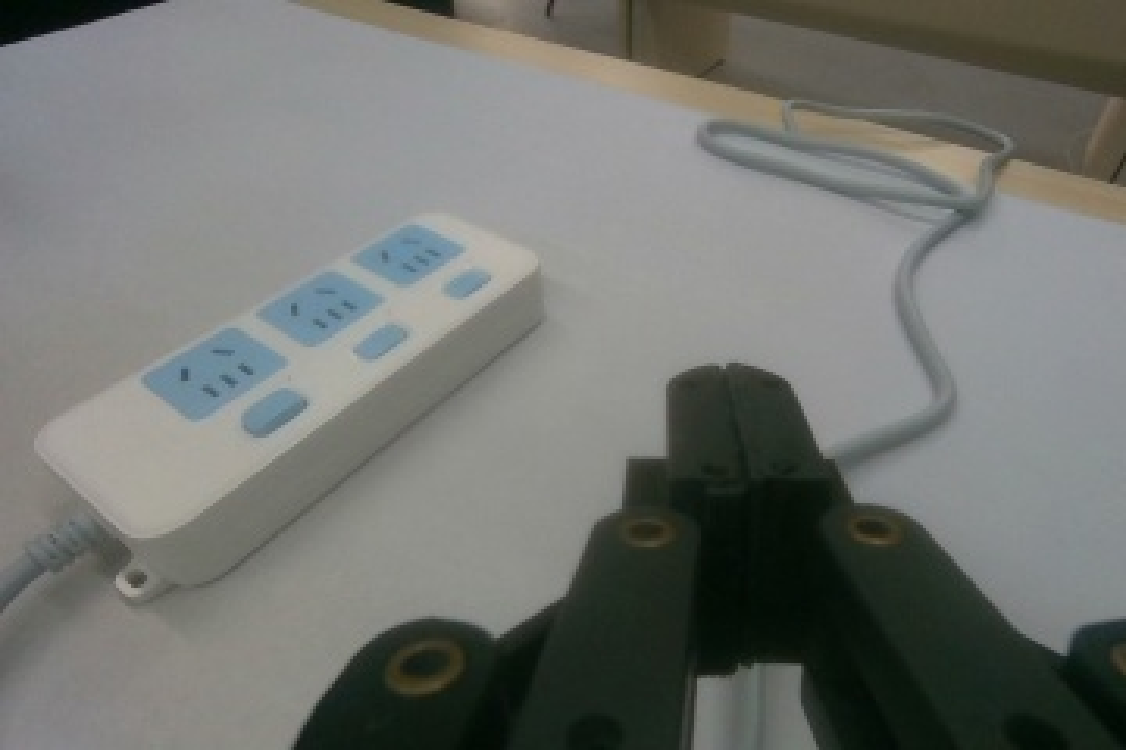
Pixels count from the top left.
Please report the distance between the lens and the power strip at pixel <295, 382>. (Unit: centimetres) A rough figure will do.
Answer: 22 cm or so.
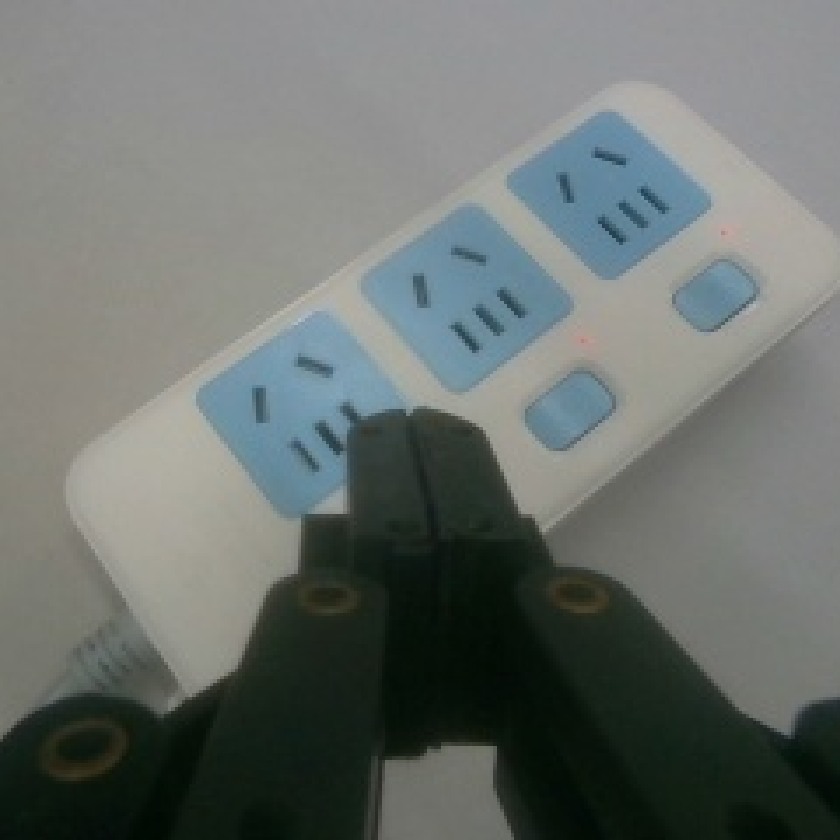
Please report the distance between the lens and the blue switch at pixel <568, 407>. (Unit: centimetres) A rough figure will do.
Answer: 15 cm or so.
